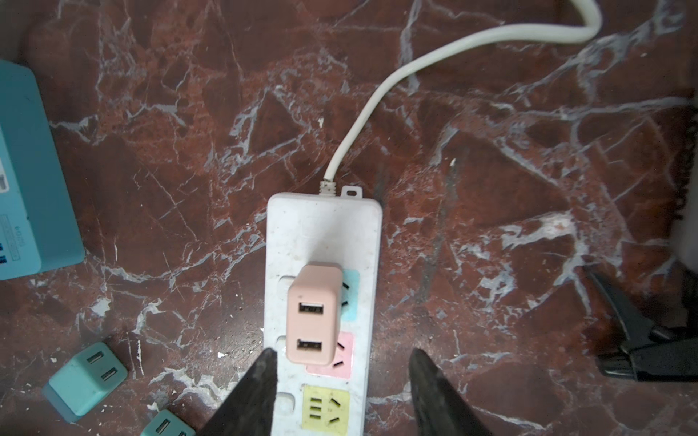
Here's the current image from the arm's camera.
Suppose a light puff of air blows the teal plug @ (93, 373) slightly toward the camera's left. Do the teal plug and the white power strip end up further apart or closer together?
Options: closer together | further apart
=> further apart
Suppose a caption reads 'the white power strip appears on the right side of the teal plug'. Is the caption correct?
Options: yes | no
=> yes
